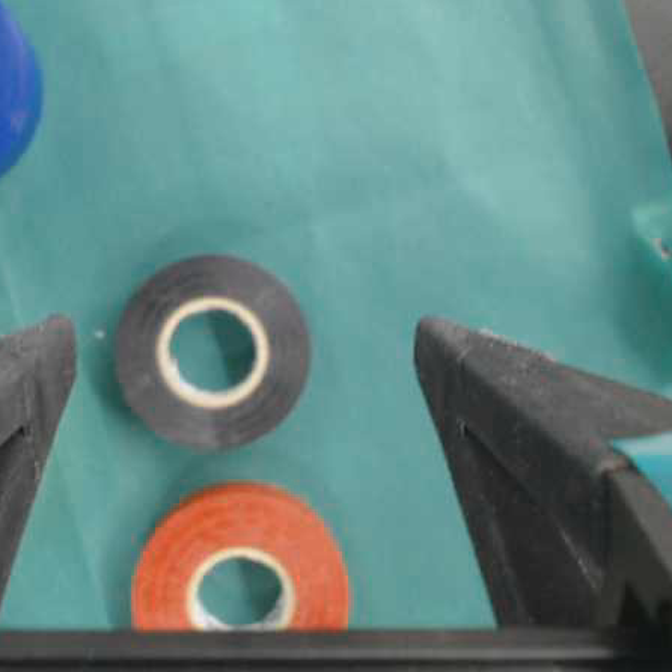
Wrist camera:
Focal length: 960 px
Q: Planning a pinch grasp on the black tape roll: how wide is it? A rough figure will do. Use a full sentence.
A: The estimated width of the black tape roll is 7 cm.
Q: Depth of the black tape roll from the viewer? A rough figure will do. Use a full sentence.
A: The black tape roll appears at a camera distance of 33 cm.
